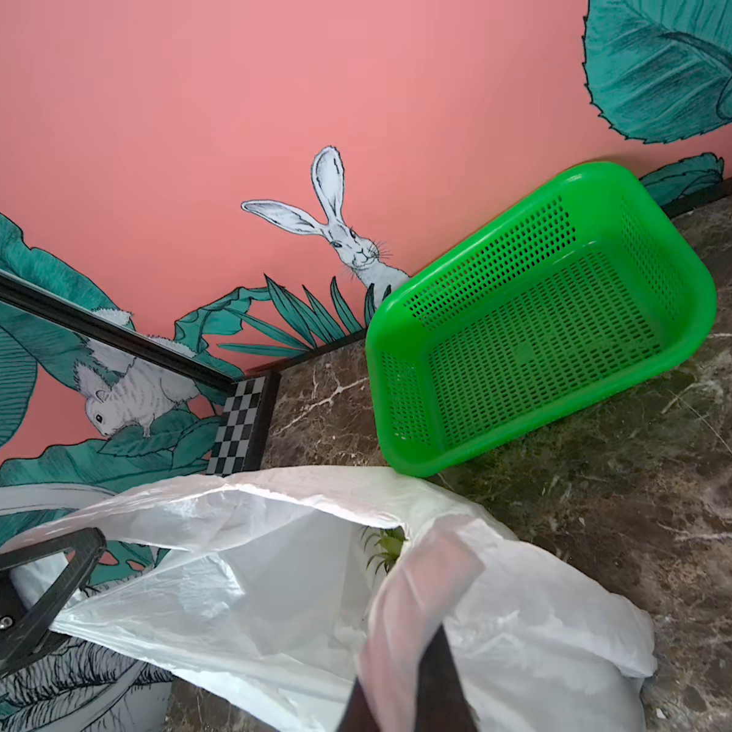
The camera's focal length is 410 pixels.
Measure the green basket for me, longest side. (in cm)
37.8 centimeters
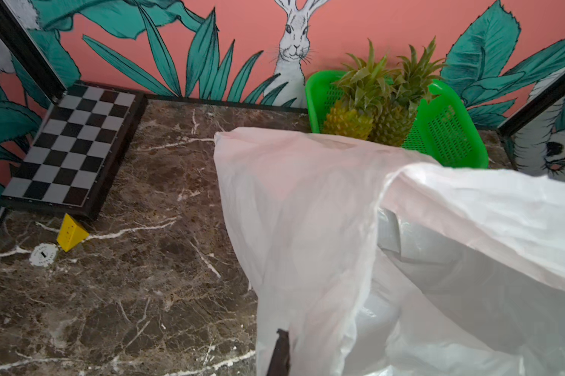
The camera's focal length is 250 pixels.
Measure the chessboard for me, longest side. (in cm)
27.4 centimeters
